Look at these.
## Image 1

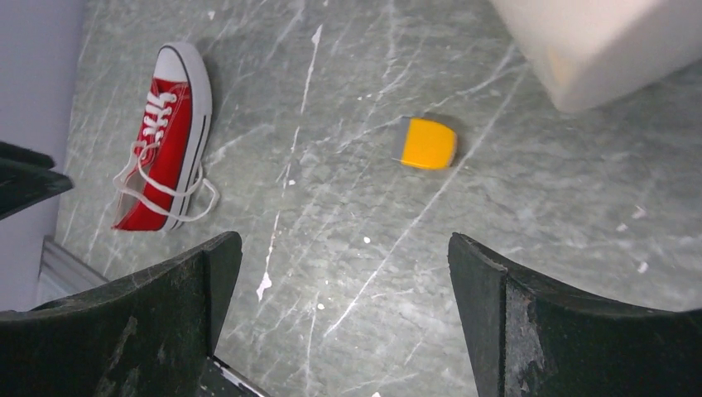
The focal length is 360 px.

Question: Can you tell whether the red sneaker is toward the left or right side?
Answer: Left.

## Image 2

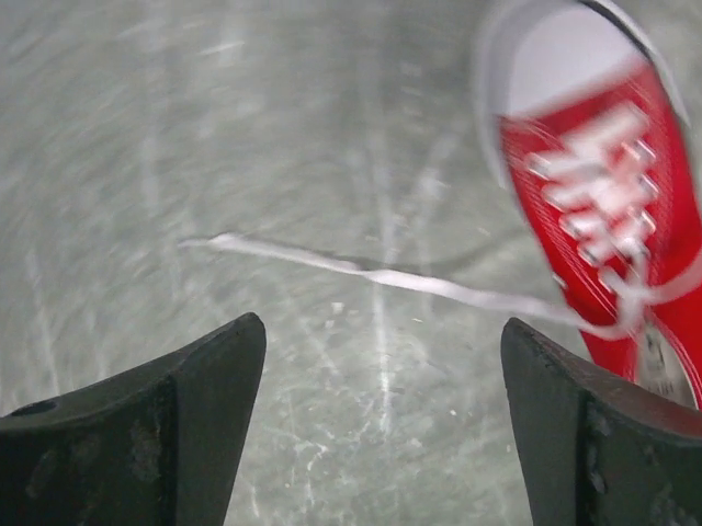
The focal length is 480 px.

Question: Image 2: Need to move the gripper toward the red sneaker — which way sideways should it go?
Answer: Right.

